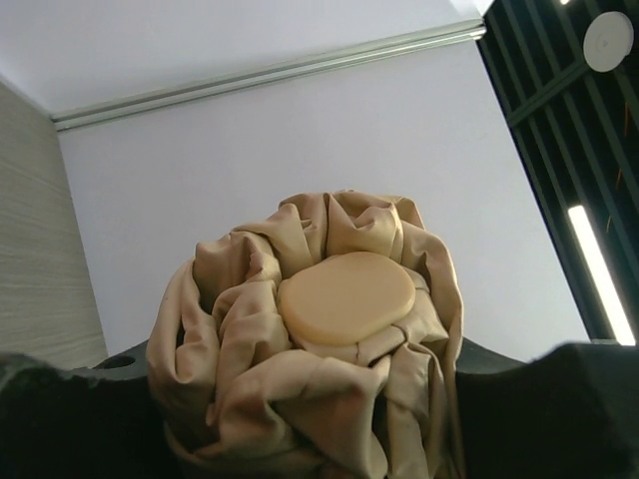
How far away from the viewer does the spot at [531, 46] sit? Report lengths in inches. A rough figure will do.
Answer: 91 in.
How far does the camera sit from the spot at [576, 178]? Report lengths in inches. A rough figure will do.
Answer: 89 in.
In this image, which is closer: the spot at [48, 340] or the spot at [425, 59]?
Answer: The spot at [48, 340].
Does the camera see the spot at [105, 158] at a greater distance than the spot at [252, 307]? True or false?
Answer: True.
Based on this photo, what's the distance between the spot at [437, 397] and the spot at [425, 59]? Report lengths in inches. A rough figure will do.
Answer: 37 in.
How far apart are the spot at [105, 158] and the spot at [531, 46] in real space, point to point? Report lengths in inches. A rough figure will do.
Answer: 98 in.
